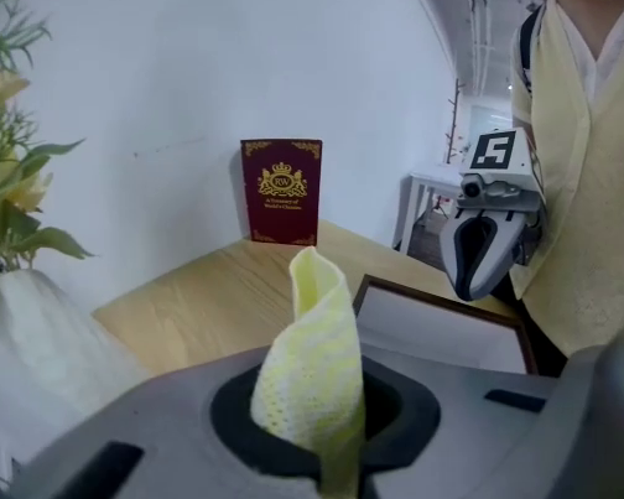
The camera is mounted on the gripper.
Find the depth of the spot at (331, 253). Measure in mm. Digits only.
Answer:
404
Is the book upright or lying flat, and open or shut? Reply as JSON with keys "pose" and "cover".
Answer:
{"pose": "upright", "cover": "shut"}
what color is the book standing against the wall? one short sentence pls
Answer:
The book is dark red with gold decoration.
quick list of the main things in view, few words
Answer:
book, cloth, framed board, flowers, vase, table, second gripper, person
